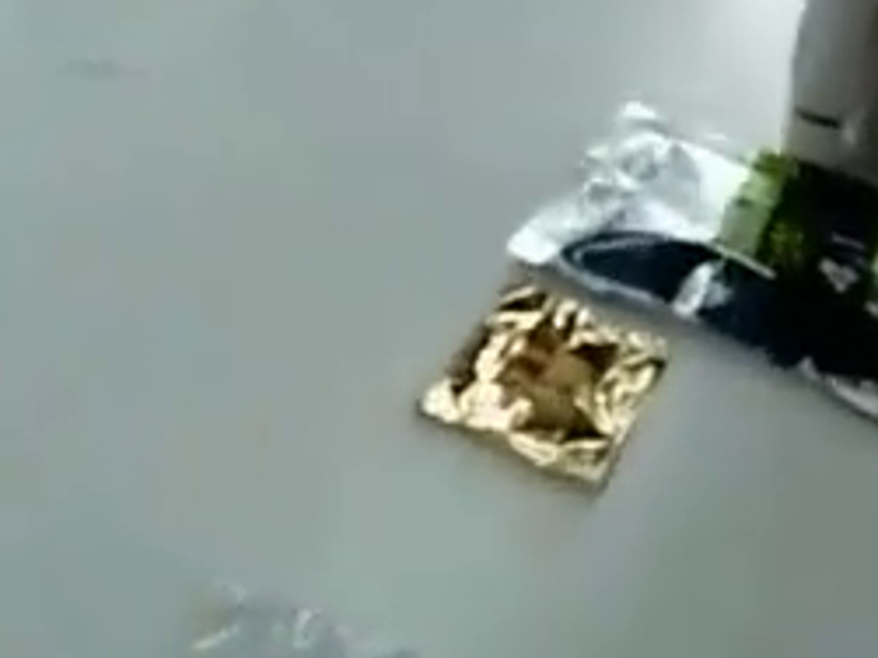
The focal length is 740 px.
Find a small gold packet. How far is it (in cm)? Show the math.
Location: (554, 383)
Edges: (470, 344), (635, 418)
Apparent size = √((635 − 470)² + (418 − 344)²) = 181 px
Real size ≈ 6.0 cm
Depth = focal length × real size ÷ apparent size = 740 × 6.0 ÷ 181 = 24.5 cm
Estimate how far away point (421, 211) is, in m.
0.30
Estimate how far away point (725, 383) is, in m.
0.22
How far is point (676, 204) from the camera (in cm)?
27.5
